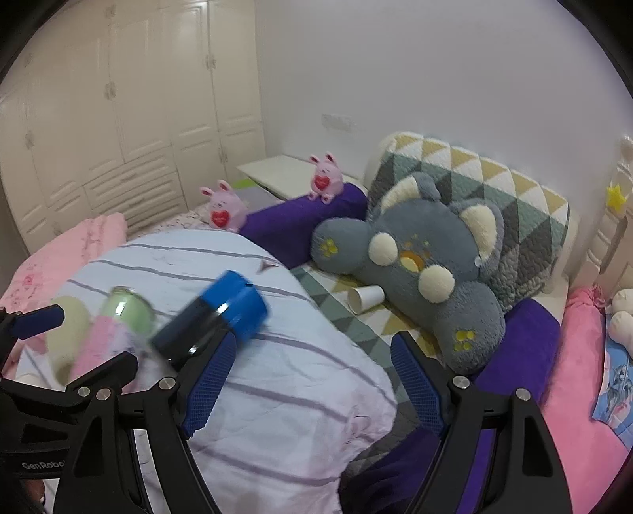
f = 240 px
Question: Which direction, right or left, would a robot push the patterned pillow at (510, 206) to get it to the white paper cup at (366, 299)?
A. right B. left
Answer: B

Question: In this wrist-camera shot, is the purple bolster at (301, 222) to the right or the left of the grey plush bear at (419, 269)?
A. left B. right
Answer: A

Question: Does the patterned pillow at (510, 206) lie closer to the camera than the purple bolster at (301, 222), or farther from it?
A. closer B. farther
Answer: A

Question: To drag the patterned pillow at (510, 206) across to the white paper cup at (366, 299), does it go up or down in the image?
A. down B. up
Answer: A

